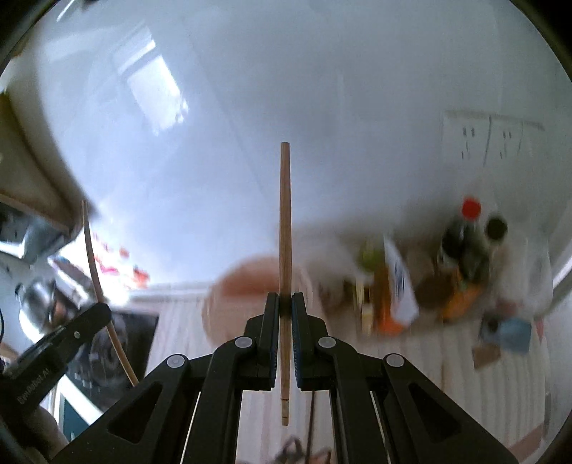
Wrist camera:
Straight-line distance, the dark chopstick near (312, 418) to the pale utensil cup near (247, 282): 27.9 cm.
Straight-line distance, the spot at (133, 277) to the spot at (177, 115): 47.6 cm.
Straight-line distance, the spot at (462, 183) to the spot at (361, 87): 23.2 cm.
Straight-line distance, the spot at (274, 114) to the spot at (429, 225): 33.0 cm.
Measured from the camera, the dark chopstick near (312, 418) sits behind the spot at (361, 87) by 8.4 cm.
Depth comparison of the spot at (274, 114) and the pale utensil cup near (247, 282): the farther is the pale utensil cup near (247, 282).
